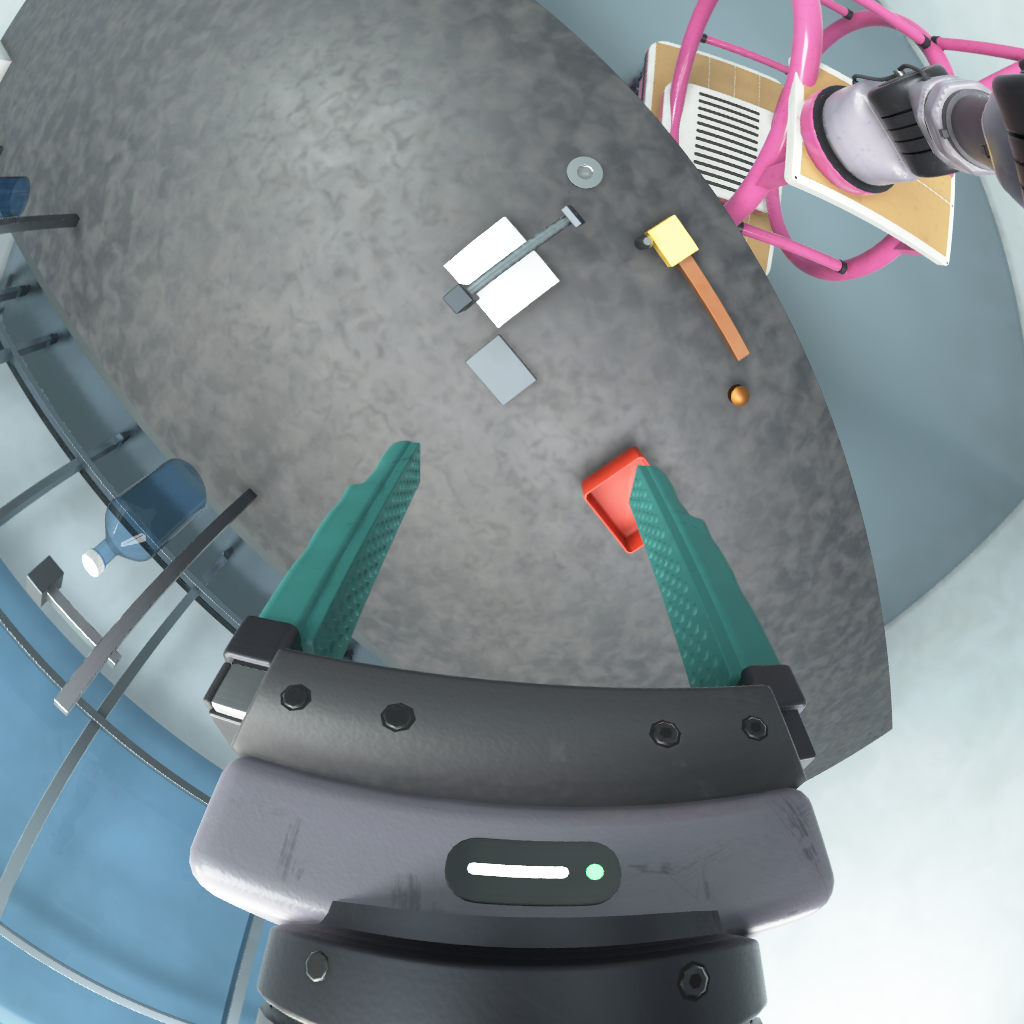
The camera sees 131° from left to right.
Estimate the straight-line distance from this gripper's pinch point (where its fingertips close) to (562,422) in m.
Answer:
0.58

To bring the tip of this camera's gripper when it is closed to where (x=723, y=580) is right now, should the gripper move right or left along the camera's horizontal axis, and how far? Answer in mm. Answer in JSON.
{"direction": "right", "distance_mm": 48}

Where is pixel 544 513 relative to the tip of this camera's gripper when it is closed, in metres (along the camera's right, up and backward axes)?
(0.053, -0.018, -0.640)

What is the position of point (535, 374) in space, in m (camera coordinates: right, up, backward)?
(0.037, 0.218, -0.689)

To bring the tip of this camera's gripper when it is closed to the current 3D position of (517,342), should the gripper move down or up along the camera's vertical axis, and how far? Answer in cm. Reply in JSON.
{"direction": "up", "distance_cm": 24.9}

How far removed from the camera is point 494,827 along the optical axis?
0.04m

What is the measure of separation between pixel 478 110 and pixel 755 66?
150.0 centimetres

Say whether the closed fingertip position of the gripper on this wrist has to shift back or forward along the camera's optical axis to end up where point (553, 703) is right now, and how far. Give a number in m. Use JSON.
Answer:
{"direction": "back", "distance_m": 0.108}

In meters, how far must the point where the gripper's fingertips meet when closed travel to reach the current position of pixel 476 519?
0.65

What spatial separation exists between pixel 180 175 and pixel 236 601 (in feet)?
7.24

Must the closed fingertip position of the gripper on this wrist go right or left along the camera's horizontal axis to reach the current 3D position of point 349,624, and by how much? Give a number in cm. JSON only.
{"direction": "left", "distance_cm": 4.4}

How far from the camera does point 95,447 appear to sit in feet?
5.05

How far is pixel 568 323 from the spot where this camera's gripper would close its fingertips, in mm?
560

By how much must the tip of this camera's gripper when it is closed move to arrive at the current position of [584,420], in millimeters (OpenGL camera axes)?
(114, 136, -555)

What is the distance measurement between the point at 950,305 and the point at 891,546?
1.34 meters

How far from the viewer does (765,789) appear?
4.6 centimetres

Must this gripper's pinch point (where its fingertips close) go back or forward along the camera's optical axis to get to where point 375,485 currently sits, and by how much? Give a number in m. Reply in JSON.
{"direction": "back", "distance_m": 0.039}

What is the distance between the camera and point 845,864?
1.34 m

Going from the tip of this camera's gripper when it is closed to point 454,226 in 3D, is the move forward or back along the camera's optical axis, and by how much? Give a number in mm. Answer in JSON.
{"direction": "forward", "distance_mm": 410}

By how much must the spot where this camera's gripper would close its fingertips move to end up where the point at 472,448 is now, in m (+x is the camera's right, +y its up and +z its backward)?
(-0.073, 0.093, -0.584)
